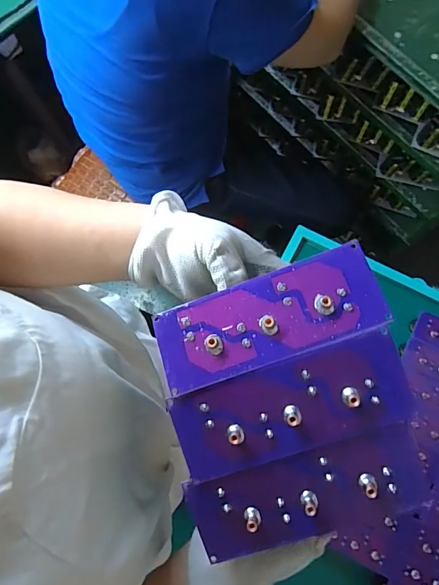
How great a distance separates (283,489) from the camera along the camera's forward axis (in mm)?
234

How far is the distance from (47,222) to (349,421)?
261 millimetres

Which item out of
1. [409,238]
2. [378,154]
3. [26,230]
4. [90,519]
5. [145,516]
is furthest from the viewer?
[409,238]

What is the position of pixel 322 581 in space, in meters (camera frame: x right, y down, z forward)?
(0.180, 0.507, 0.690)

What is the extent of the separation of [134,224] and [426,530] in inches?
27.05

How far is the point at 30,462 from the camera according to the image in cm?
18.0

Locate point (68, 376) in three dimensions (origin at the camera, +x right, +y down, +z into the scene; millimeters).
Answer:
(-80, 45, 210)

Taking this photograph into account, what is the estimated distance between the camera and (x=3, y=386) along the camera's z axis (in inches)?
7.17

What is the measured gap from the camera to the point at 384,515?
652 mm

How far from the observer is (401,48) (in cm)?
65.8

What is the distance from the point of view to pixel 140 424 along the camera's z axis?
11.52 inches

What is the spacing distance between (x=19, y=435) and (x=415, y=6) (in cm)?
87.0

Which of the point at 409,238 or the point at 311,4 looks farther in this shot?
the point at 409,238

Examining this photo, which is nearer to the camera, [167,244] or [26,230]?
[167,244]

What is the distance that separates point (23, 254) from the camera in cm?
32.0

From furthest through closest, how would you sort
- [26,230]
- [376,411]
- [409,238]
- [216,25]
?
[409,238]
[216,25]
[26,230]
[376,411]

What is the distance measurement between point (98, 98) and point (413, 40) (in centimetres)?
53.5

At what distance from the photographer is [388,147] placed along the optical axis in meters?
0.867

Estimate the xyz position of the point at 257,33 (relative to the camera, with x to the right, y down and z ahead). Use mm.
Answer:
(54, -362, 554)

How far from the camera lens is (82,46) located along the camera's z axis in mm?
580

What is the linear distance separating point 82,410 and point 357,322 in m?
0.162

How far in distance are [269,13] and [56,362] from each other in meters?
0.559
